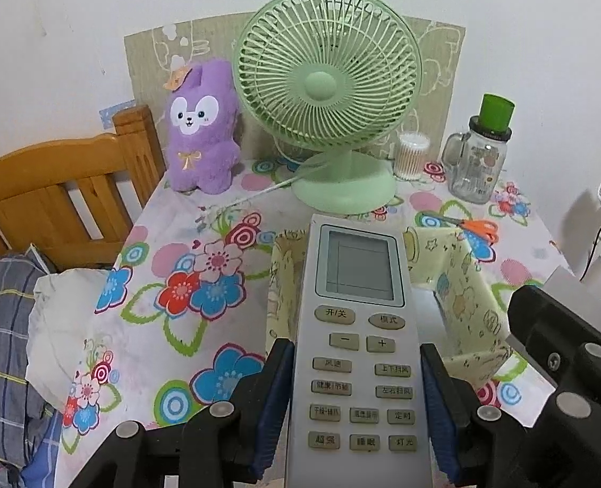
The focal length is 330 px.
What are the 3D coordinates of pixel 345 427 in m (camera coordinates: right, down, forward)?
(0.011, 0.053, 0.084)

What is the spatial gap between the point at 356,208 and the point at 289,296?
222 mm

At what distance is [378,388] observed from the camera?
0.299ft

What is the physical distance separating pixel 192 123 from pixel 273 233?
227 millimetres

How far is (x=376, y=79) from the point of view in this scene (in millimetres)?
305

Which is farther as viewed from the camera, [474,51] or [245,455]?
[474,51]

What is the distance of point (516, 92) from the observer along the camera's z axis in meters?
0.485

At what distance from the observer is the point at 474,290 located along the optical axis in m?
0.273

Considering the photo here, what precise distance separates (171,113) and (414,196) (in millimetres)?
435

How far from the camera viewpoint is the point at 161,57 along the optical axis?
0.478 metres

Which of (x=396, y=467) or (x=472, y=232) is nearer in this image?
(x=396, y=467)

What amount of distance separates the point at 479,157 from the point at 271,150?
14.78 inches

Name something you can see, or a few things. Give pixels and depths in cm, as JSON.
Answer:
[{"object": "green desk fan", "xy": [328, 95], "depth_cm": 32.5}, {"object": "grey air-conditioner remote", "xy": [360, 355], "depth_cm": 10.0}]

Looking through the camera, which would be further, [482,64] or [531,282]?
[482,64]

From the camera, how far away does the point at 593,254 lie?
0.558 meters

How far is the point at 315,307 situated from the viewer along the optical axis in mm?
112

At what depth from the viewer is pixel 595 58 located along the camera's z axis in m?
0.380

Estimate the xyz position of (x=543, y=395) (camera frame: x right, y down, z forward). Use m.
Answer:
(0.263, 0.167, 0.258)
